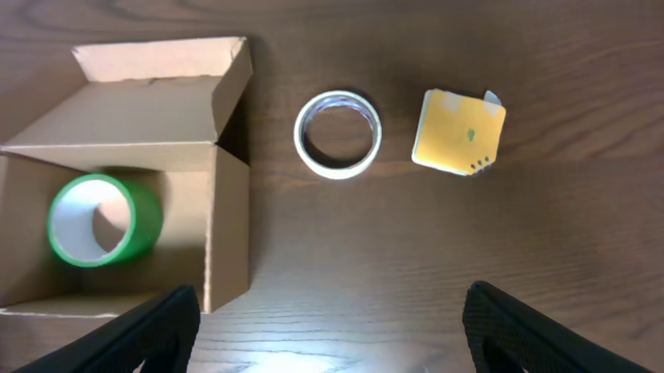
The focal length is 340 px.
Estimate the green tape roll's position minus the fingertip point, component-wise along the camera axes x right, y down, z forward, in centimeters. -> -23.9, -3.2, 24.5
